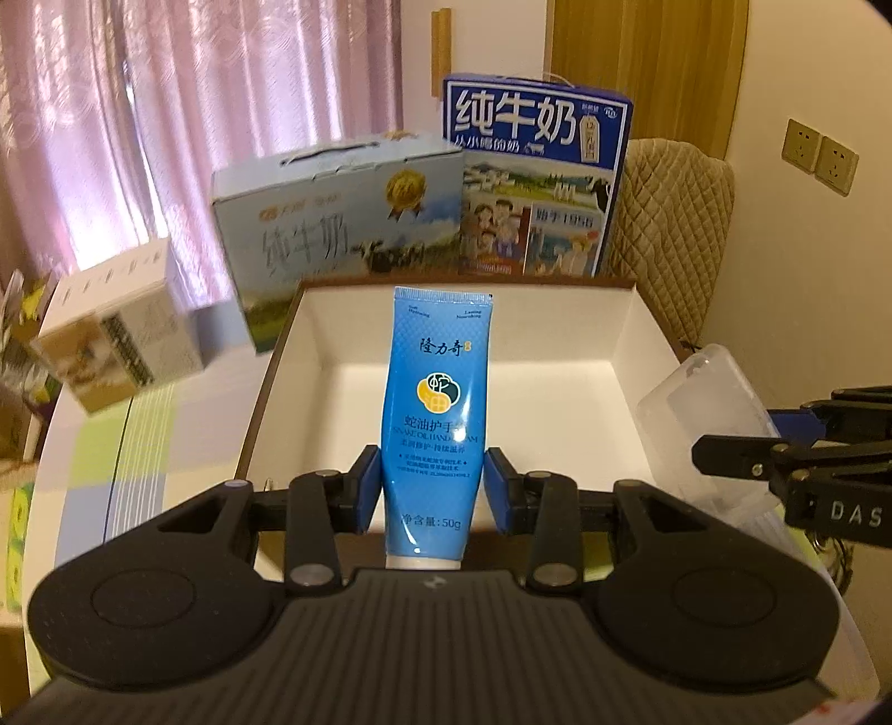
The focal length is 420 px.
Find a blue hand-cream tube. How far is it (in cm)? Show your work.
Location: (436, 413)
Opposite edges: (382, 426), (483, 432)
Size in pixels = sqrt((483 - 382)^2 + (432 - 426)^2) = 101 px
Actual size ≈ 3.7 cm
Depth = focal length * actual size / size in pixels = 420 * 3.7 / 101 = 15.4 cm
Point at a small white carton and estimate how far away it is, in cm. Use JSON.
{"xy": [117, 329], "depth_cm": 35.4}
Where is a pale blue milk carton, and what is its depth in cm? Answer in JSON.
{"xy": [335, 223], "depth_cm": 40.9}
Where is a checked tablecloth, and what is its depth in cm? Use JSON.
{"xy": [140, 435], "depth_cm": 37.6}
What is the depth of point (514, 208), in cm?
50.7
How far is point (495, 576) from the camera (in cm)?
6.0
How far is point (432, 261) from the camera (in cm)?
50.1
